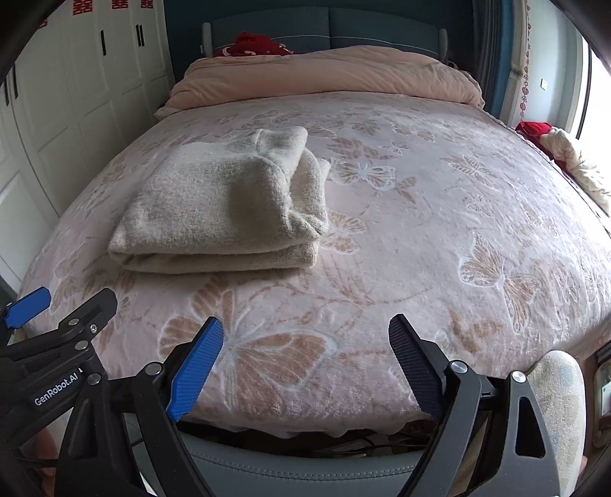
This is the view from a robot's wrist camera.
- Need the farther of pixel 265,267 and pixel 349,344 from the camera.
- pixel 265,267
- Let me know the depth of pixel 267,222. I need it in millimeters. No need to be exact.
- 198 millimeters
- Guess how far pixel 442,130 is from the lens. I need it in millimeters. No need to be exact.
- 543 millimeters
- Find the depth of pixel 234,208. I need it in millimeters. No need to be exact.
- 216 millimeters
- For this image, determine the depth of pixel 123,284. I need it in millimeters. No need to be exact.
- 223 millimeters
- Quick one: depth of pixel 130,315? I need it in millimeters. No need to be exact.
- 198 millimeters
